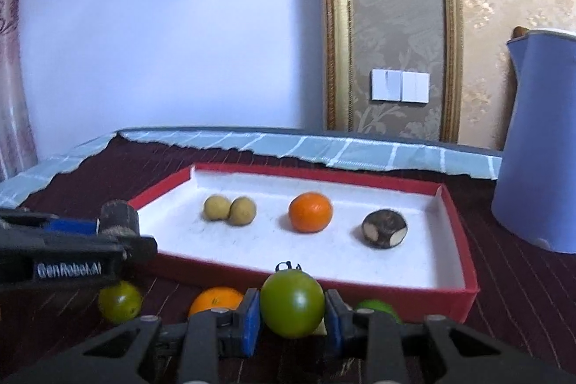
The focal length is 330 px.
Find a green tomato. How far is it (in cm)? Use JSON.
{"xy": [118, 301], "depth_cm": 19.5}
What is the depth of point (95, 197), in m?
0.429
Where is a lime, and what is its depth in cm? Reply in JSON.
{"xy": [291, 297], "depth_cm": 12.7}
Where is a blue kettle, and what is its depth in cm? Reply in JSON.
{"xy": [558, 183], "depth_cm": 24.7}
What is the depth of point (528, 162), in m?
0.276
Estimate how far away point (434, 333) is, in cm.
7.7
